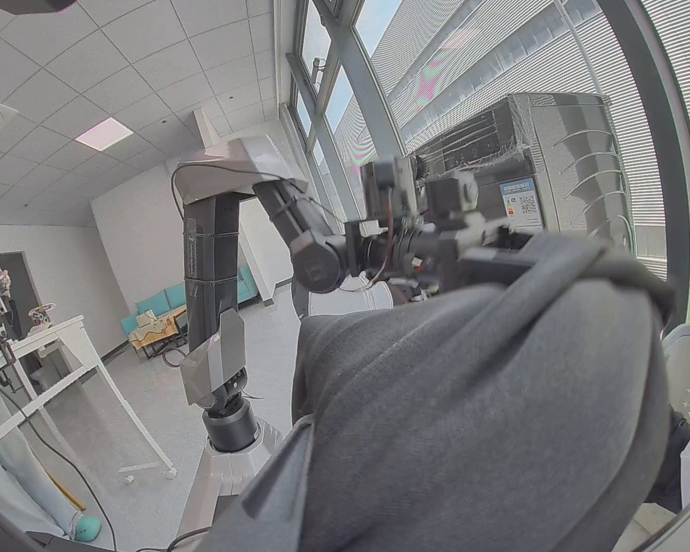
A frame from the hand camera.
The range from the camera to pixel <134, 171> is 13.5 feet.
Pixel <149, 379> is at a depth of 7.8 feet.
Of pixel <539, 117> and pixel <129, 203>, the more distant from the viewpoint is pixel <129, 203>.
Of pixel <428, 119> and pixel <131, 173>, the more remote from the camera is pixel <131, 173>.
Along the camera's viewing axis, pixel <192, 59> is 7.6 feet out.
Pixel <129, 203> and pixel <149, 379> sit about 12.4 feet from each other.
